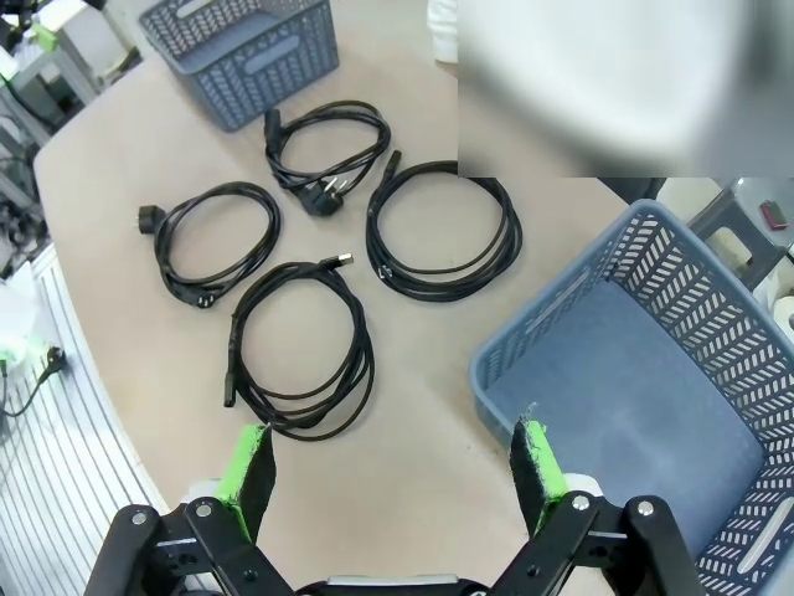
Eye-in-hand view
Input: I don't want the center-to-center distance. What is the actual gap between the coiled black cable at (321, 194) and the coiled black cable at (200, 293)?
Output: Approximately 2 cm.
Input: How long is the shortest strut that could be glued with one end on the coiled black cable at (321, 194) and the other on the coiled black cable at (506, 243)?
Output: Approximately 1 cm.
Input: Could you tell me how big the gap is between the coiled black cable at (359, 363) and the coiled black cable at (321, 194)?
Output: Approximately 5 cm.
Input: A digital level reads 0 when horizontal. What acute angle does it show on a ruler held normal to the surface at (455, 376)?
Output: Approximately 90 deg.
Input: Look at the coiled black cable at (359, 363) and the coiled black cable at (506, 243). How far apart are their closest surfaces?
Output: Approximately 2 cm.
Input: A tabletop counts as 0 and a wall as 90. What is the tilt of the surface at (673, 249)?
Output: Approximately 88 deg.
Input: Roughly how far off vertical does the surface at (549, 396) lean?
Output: Approximately 89 deg.
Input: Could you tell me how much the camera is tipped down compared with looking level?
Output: Approximately 67 deg.
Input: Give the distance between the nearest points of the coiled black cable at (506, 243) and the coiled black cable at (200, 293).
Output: Approximately 10 cm.
